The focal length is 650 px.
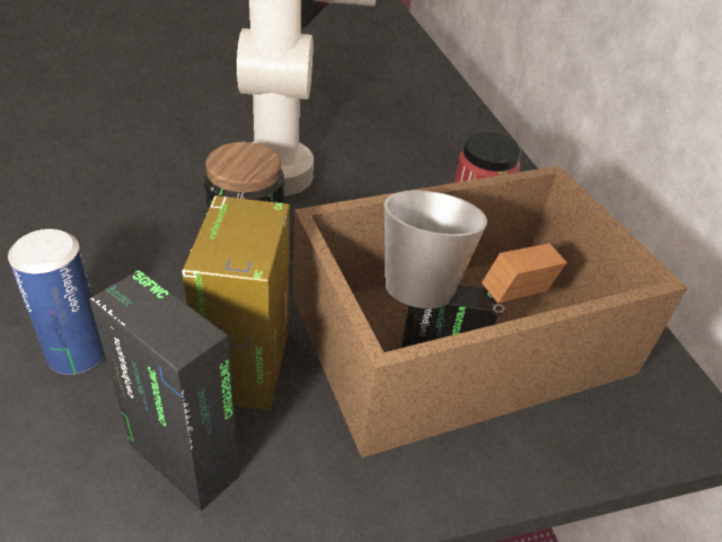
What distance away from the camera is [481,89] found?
141.9 cm

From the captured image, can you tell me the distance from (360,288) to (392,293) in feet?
0.42

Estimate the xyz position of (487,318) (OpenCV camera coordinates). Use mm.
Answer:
(117, 44, 599)

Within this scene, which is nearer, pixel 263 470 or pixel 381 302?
pixel 263 470

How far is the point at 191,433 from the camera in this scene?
1.454ft

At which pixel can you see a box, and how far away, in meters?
(244, 289), 0.488 meters

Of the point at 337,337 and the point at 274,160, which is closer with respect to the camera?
the point at 337,337

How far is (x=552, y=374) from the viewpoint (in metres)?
0.59

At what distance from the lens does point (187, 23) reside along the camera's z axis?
3.933 feet

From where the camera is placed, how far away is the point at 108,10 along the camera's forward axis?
1211mm

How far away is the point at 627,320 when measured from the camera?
57.4 centimetres

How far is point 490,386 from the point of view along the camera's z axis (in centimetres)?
56.1

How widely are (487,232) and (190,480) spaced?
0.41 meters

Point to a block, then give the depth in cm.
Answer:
[524,272], 57.9 cm

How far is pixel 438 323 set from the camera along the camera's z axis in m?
0.61

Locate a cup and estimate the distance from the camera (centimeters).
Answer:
[425, 254], 53.4 centimeters

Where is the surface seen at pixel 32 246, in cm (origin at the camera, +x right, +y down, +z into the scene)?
(-26.5, -2.0, 52.6)

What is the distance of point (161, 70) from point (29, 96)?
202mm

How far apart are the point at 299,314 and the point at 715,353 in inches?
22.33

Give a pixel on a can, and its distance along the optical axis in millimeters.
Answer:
[58,299], 534 millimeters

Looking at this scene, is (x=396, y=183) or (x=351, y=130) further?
(x=351, y=130)
